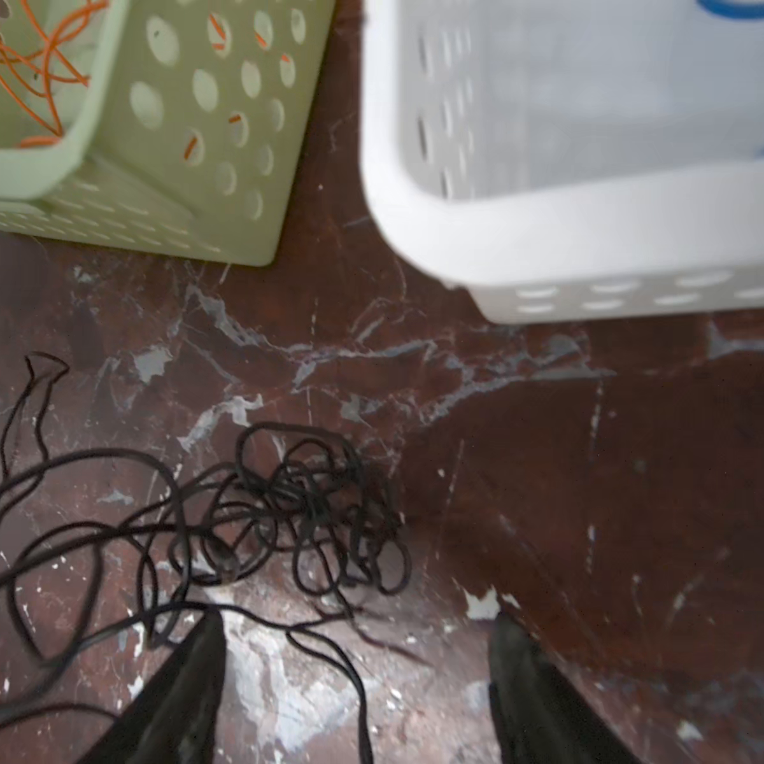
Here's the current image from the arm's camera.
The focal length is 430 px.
### Splitting the photo down the middle, which half would be wrong to throw away if the part of the green basket located at (165, 173) is needed, left or right?
left

### Sweeping your eyes across from the right edge, would the white basket located at (568, 128) be seen before or after the midpoint?
before

